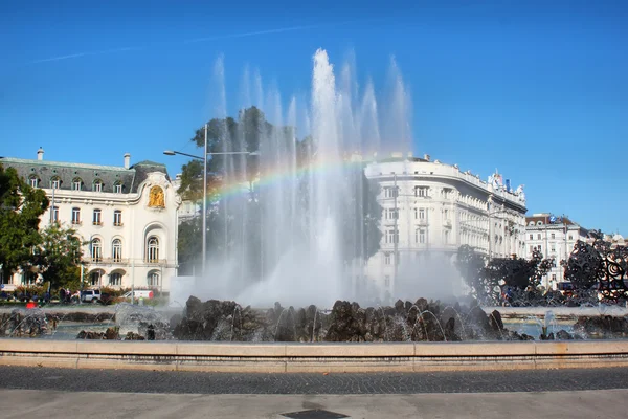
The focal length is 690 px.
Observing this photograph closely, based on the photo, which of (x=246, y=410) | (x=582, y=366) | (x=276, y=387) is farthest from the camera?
(x=582, y=366)

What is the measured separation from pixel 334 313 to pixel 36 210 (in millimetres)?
33049

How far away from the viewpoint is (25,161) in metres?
77.9

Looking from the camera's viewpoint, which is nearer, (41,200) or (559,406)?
(559,406)

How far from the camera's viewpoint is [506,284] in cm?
4691

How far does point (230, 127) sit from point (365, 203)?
1094 cm

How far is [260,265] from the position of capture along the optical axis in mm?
36406

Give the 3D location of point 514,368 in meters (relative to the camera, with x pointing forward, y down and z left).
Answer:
(11.52, 2.66, -3.36)

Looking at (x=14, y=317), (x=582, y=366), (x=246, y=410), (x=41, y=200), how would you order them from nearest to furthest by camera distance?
(x=246, y=410) < (x=582, y=366) < (x=14, y=317) < (x=41, y=200)

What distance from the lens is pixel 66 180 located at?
7931 cm

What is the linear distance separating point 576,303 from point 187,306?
75.3 ft

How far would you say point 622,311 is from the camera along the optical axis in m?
25.5

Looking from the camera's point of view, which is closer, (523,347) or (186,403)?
(186,403)

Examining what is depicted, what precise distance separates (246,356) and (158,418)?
3.30m

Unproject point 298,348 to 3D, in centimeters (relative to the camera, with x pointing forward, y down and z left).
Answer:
(1115, 225, 25)

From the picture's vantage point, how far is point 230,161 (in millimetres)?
43344

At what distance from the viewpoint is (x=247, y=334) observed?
653 inches

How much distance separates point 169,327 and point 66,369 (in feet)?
20.6

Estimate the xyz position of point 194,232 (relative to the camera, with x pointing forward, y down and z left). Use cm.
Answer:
(5284, 173, 921)

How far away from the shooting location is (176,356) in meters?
11.4

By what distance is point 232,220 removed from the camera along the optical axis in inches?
1834

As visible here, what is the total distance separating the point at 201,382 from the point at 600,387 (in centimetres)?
589

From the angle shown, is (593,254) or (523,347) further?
(593,254)
